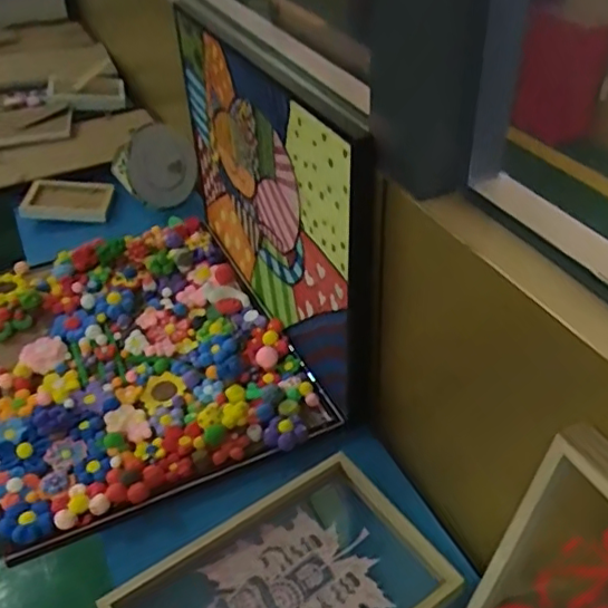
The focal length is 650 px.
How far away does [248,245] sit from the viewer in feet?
3.362

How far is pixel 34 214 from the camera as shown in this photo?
1.259 metres

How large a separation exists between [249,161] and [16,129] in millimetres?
1023

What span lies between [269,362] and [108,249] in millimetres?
396

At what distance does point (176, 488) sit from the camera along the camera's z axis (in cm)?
74.5

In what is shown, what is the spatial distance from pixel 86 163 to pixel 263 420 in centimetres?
89.4

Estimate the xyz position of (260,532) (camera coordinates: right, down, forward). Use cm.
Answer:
(-4.6, 24.4, 69.3)

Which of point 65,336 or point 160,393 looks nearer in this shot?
point 160,393

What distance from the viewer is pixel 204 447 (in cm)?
77.6

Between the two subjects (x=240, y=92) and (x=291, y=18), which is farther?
(x=291, y=18)

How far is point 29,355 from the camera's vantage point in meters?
0.923

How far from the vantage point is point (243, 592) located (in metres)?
0.647

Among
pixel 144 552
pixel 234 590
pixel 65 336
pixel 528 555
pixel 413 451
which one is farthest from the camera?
pixel 65 336

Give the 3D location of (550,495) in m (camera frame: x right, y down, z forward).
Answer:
(0.170, 0.133, 0.446)

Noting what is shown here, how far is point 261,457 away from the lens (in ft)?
2.546

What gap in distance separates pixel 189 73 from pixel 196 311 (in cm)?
37.7

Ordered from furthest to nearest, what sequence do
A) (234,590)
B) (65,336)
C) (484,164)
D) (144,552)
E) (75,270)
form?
1. (75,270)
2. (65,336)
3. (144,552)
4. (234,590)
5. (484,164)

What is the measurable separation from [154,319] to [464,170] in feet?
1.880

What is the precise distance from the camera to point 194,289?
1041mm

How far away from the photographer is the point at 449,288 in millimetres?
701

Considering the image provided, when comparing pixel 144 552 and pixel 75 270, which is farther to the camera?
pixel 75 270

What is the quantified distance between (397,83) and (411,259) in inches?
7.30

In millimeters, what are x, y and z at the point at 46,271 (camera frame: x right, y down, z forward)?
(-432, -54, 1097)
